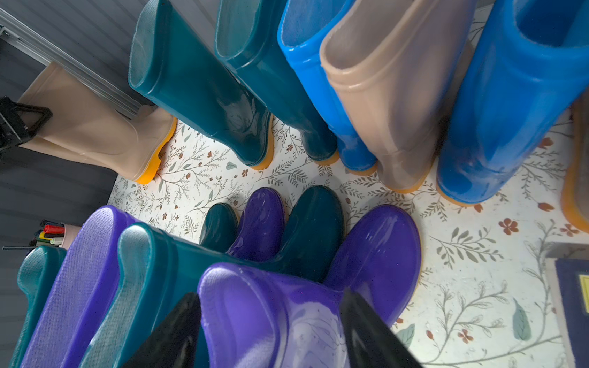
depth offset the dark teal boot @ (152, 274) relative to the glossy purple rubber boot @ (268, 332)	28 millimetres.
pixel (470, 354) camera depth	274 millimetres.
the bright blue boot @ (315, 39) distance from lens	138 millimetres.
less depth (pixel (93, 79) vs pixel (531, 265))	Pixel (531, 265).
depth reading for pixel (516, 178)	305 millimetres.
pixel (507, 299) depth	276 millimetres.
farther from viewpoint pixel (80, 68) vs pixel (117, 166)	Pixel (80, 68).
